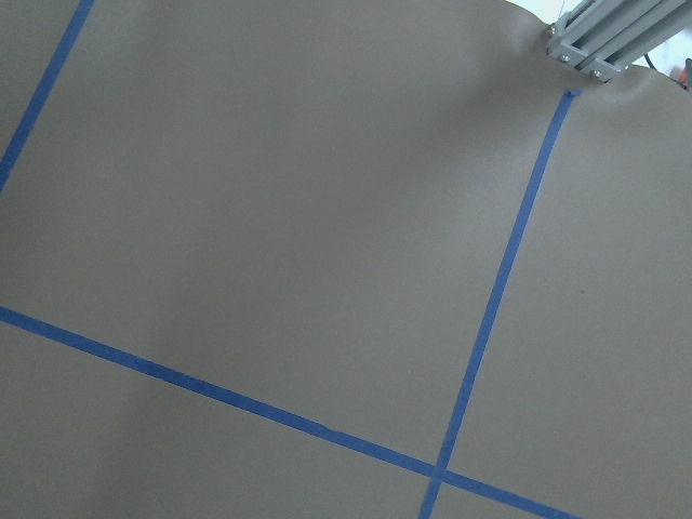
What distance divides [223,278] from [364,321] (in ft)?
0.388

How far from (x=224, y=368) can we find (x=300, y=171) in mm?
168

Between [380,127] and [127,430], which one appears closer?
[127,430]

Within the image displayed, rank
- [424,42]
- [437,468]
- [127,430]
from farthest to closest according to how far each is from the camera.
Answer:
[424,42], [437,468], [127,430]

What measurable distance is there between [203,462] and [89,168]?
24.2 cm

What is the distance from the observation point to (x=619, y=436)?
435 mm

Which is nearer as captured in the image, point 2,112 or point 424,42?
point 2,112

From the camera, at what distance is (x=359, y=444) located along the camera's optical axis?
15.80 inches

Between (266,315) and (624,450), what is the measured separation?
12.96 inches

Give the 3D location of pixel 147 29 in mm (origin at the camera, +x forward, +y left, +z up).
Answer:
(402, 159, 186)

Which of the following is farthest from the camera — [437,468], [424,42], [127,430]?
[424,42]

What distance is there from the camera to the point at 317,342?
0.403m

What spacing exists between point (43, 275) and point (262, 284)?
162 millimetres

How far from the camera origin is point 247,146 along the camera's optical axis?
407 mm

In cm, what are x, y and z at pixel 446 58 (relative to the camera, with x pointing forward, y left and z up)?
(43.7, -8.6, 17.7)

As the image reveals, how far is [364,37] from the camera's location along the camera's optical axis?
428mm

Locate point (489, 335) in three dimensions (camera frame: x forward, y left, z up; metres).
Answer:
(0.424, -0.120, -0.062)

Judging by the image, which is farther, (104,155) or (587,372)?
(587,372)

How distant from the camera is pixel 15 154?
0.380 meters

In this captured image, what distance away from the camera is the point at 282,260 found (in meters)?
0.404

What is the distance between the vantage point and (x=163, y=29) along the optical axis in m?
0.404

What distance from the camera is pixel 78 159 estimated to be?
0.387 m

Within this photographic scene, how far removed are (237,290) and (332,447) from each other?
0.145 m
